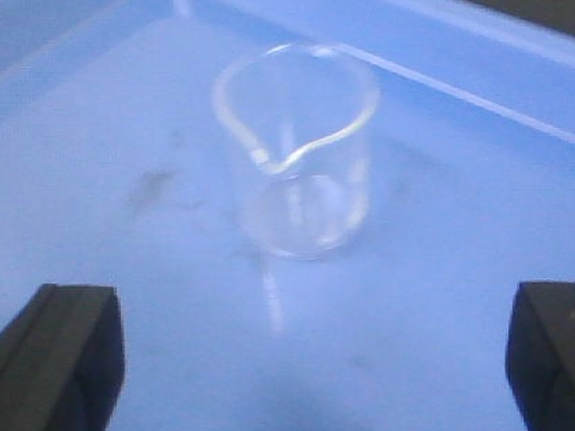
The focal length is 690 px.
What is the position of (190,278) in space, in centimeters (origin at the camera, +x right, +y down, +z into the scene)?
(-3.3, 2.1, 23.9)

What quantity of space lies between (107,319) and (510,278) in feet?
0.553

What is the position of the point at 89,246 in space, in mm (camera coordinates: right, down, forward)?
(-69, 11, 248)

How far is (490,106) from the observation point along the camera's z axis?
275 millimetres

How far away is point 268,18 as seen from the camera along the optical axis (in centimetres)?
32.0

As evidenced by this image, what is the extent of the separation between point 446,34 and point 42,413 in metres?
0.235

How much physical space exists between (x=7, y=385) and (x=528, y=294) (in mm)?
72

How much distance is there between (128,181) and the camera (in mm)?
269

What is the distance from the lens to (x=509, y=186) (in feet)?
0.862

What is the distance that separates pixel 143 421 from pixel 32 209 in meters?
0.097

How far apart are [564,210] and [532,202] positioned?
0.46 inches

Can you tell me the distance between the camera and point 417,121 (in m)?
0.287

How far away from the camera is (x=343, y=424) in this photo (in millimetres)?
206

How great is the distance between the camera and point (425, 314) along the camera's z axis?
0.228 metres

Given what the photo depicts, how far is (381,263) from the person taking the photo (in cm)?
24.1

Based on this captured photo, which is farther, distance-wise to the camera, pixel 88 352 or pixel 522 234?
pixel 522 234

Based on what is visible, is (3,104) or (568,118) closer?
(568,118)

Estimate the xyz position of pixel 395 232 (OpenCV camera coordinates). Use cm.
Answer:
(3.9, 0.6, 24.9)

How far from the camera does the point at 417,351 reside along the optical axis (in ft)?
0.721

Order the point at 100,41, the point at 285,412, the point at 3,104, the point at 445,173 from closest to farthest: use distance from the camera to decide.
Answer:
1. the point at 285,412
2. the point at 445,173
3. the point at 3,104
4. the point at 100,41

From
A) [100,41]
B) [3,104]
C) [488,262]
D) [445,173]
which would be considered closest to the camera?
[488,262]

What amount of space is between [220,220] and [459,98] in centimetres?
11.2

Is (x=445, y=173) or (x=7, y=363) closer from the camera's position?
(x=7, y=363)
